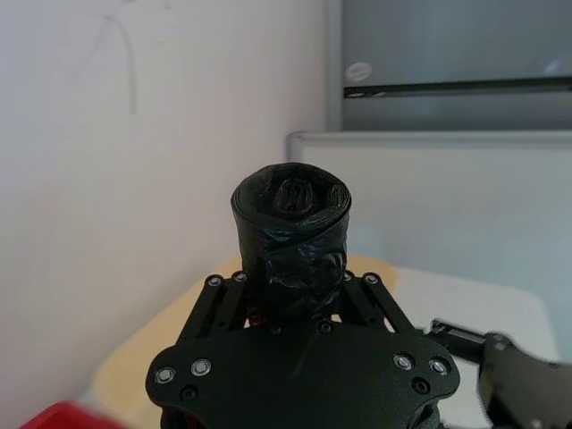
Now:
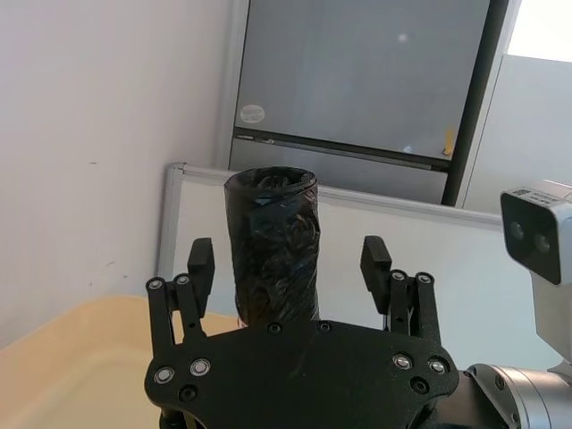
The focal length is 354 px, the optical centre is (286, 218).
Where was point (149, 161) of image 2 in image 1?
[275, 134]
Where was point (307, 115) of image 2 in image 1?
[417, 60]
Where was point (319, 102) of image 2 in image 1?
[428, 44]
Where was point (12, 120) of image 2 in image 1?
[184, 124]
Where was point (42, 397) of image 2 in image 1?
hidden
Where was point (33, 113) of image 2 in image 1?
[194, 116]
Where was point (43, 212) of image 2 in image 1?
[209, 186]
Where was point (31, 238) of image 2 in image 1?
[205, 205]
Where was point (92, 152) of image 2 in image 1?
[233, 136]
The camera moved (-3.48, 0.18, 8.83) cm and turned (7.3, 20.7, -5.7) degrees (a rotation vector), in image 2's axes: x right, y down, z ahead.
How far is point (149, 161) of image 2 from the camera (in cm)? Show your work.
In image 1: (275, 134)
Lens distortion: small
Corrected for the turn = (275, 134) rotated by (-7.3, -20.7, 5.7) degrees = (148, 169)
Parallax in y = 169 - 161 = 8 px, too small to triangulate
Estimated depth ≈ 61.7 cm
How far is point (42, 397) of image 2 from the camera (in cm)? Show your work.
In image 1: hidden, so can't triangulate
Estimated depth ≈ 35.0 cm
